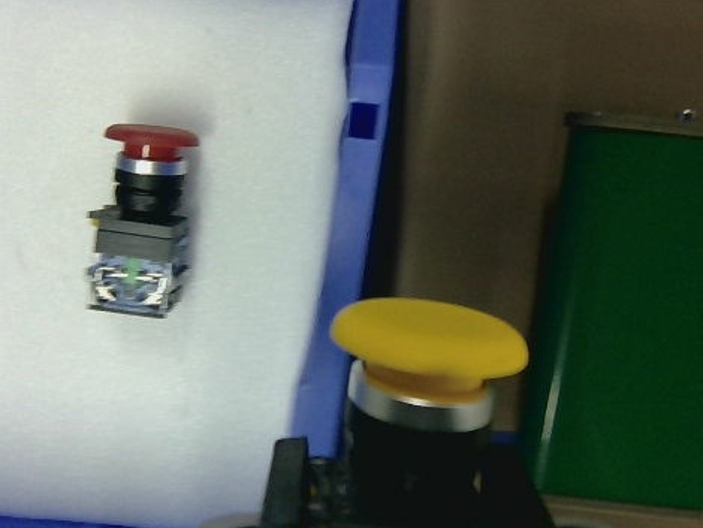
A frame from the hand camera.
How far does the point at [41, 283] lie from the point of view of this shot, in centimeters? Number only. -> 32.4
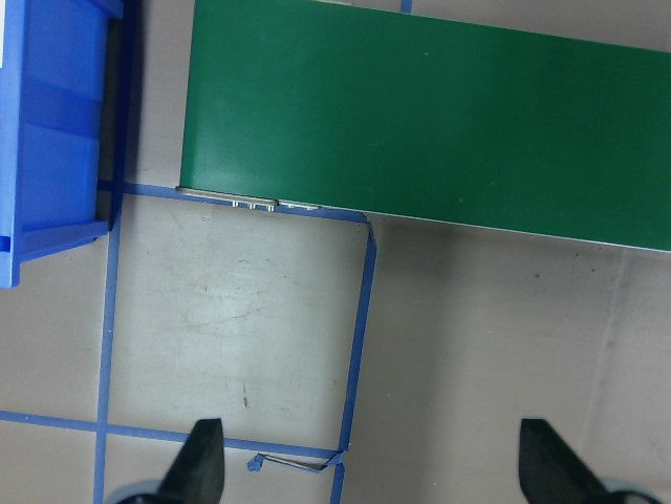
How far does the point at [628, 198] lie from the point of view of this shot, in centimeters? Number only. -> 38.6
